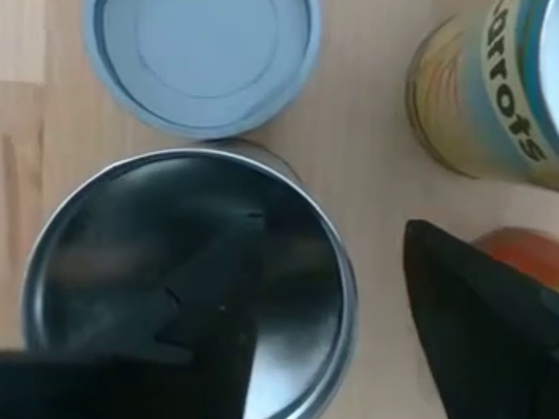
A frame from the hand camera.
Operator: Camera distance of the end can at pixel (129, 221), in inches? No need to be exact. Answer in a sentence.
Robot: The camera's distance to the end can at pixel (129, 221) comes out to 4 inches.
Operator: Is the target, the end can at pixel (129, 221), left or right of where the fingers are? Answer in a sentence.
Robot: The end can at pixel (129, 221) is positioned to the gripper's left.
